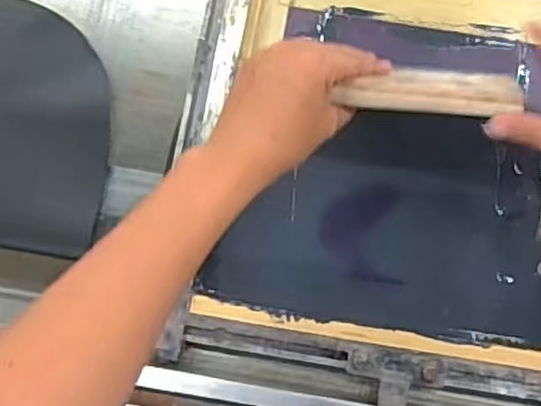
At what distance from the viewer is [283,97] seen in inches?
16.81

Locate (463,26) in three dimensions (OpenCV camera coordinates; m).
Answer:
(0.176, -0.162, 0.560)

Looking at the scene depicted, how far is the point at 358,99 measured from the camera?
0.459 meters

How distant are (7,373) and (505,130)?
1.008 feet

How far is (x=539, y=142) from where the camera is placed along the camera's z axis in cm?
38.9

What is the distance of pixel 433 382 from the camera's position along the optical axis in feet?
1.811

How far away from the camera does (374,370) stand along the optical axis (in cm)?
56.1

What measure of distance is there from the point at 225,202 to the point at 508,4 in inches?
12.97

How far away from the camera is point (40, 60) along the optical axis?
29.39 inches

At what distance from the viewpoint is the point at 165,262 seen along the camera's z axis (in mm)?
387

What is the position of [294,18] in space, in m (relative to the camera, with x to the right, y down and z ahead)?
(0.023, -0.173, 0.597)

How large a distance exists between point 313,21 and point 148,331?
0.333 metres

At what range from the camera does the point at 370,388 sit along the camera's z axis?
57.6cm

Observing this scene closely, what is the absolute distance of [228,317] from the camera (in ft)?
1.949

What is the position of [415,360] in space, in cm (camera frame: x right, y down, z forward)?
(12.5, 13.4, 55.3)
